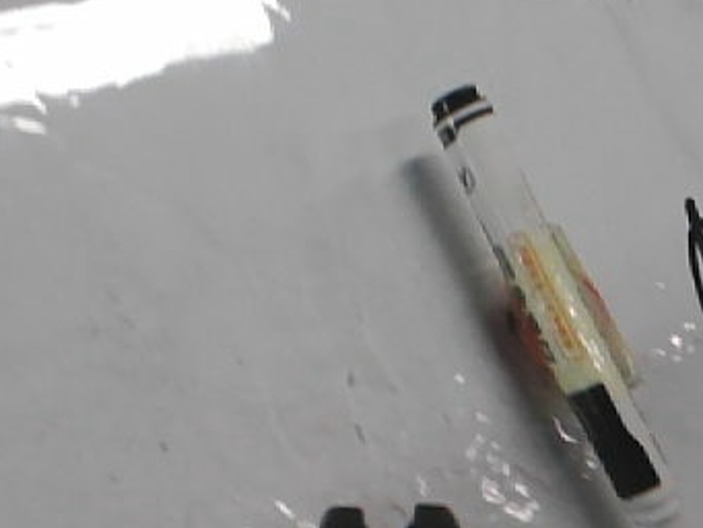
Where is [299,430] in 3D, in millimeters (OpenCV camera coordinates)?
(-12, 38, 232)

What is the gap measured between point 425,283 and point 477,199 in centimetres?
2.5

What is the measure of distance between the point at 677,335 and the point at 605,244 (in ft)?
0.110

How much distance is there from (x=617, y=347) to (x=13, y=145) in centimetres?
15.2

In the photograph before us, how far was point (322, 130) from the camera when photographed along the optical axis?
10.17 inches

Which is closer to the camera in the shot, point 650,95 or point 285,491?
point 285,491

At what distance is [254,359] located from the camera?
9.16 inches

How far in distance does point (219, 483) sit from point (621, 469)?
9.7 cm

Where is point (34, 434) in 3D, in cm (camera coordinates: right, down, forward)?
(-6.4, 3.4, 20.8)

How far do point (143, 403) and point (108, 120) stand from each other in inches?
2.57

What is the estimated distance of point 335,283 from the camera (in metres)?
0.247

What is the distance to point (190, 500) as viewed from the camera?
0.217m

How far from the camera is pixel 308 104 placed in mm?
259

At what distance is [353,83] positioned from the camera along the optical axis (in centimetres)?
26.6

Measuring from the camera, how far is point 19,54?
0.756 feet

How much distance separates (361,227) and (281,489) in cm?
6.9

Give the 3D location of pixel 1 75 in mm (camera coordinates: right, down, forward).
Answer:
(-76, -41, 227)

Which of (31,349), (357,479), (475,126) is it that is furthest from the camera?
(475,126)

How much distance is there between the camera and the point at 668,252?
296 mm

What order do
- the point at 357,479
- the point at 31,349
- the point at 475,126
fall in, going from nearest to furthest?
1. the point at 31,349
2. the point at 357,479
3. the point at 475,126

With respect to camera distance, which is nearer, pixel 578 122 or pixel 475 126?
pixel 475 126

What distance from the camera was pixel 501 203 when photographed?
251mm

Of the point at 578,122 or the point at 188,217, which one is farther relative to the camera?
the point at 578,122
